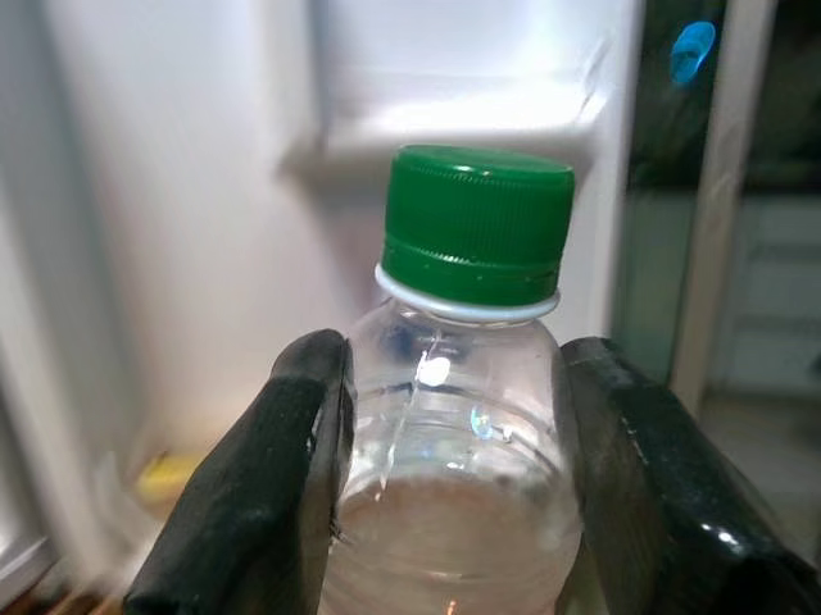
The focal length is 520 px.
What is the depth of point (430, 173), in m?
0.073
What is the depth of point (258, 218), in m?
0.287
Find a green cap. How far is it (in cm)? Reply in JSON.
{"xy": [477, 226], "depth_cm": 7.2}
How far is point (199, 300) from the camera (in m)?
0.296
